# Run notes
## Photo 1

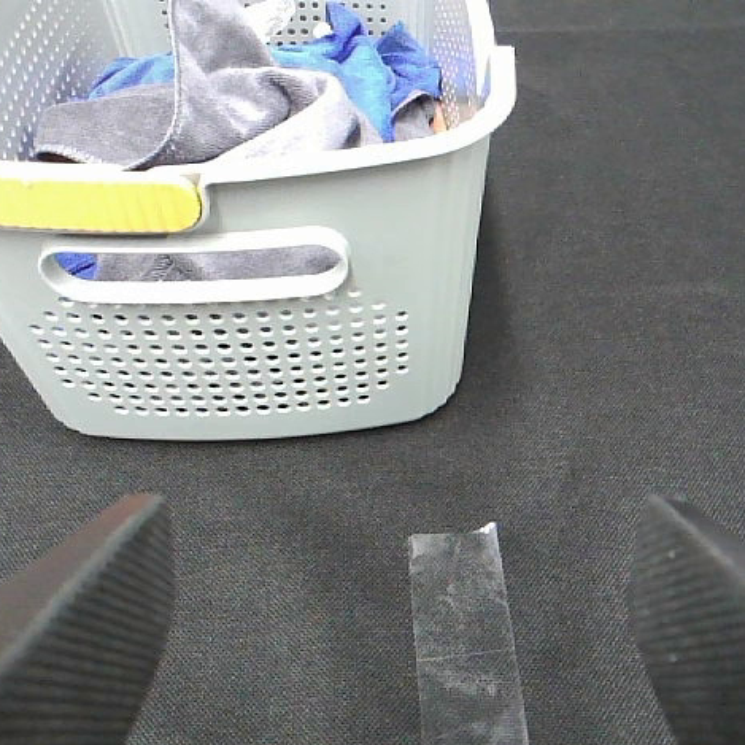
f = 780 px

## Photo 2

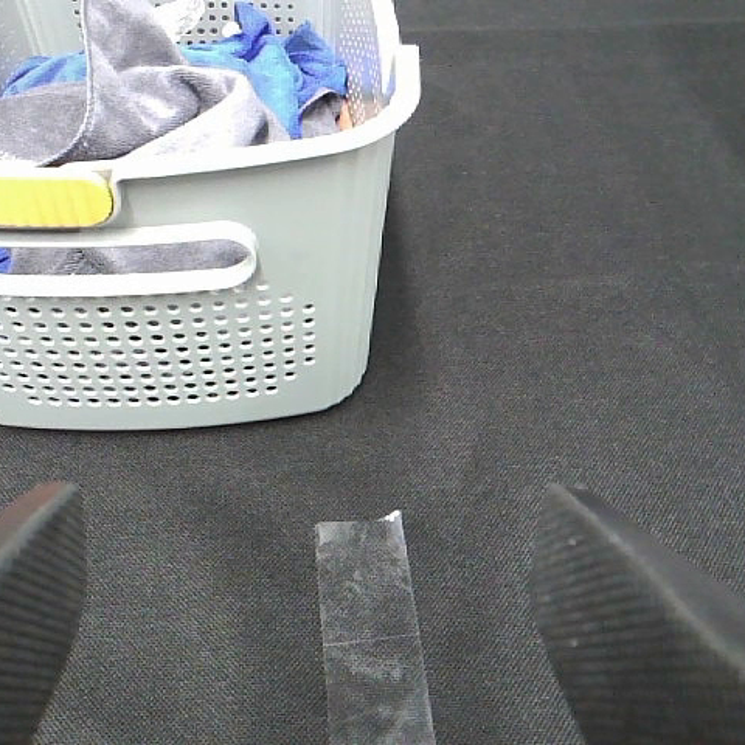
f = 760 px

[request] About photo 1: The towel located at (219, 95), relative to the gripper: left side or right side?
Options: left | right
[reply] left
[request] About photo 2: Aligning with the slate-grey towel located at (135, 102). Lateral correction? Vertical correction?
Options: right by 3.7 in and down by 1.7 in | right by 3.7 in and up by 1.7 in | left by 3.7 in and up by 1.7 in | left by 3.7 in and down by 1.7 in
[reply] left by 3.7 in and up by 1.7 in
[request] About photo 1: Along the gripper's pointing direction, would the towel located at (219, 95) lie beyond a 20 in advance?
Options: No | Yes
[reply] No
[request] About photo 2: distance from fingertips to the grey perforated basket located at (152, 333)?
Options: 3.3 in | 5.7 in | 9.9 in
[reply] 9.9 in
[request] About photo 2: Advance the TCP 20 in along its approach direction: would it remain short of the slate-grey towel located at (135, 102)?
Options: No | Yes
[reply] No
